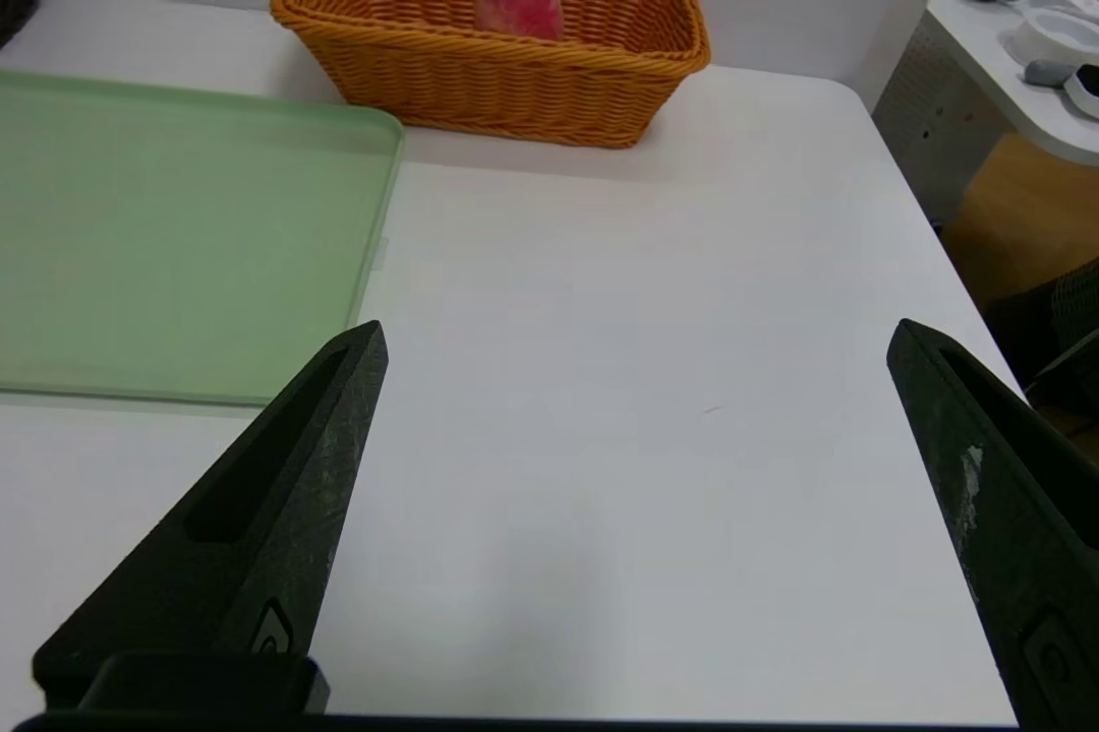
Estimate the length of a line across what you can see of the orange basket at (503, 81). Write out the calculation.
Real span ≈ 25.3 cm
Opposite edges: (327, 74), (691, 74)
Span in pixels = 691 - 327 = 364 px
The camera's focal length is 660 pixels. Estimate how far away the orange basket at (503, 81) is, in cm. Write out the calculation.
Distance from the camera = focal length · real span / span in pixels = 660 · 25.3 / 364 = 45.9 cm
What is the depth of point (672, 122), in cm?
55.4
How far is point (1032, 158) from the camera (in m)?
2.08
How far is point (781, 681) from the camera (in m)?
0.28
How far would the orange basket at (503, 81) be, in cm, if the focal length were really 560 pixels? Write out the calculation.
Distance from the camera = focal length · real span / span in pixels = 560 · 25.3 / 364 = 38.9 cm
